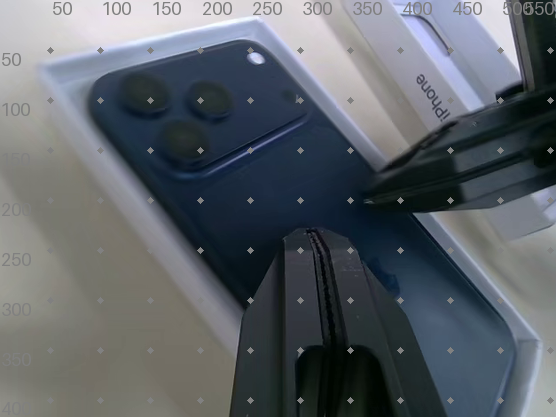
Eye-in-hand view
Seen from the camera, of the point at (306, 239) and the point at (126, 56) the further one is the point at (126, 56).
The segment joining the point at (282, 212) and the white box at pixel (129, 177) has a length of 4.6 centimeters.
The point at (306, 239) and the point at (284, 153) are 4.3 centimeters apart.
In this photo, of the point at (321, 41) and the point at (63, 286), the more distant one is the point at (321, 41).
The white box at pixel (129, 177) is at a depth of 9.8 centimeters.
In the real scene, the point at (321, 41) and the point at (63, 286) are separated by 17.0 centimeters, point to point.
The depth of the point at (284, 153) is 12.3 centimeters.
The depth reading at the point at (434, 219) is 14.5 centimeters.
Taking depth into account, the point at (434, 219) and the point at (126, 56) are 13.1 centimeters apart.
